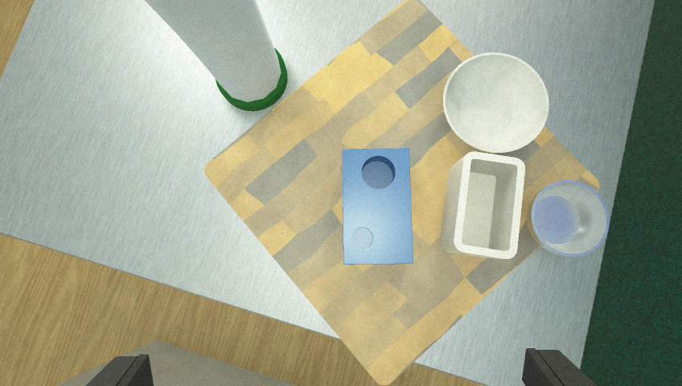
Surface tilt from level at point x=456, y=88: 48°
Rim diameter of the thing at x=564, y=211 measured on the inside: 3.1 inches
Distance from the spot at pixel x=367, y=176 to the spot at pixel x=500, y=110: 7.6 inches
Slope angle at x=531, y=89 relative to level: 59°
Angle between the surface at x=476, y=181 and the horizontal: 0°
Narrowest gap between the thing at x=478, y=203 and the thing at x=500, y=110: 0.4 inches
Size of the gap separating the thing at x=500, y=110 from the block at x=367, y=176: 2.3 inches
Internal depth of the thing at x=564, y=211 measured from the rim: 1.2 inches
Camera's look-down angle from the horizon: 82°
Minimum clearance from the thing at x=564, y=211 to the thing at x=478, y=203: 0.9 inches
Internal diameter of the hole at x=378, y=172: 1.5 inches
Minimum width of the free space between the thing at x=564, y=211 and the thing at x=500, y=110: 2.0 inches
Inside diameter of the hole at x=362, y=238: 0.9 inches
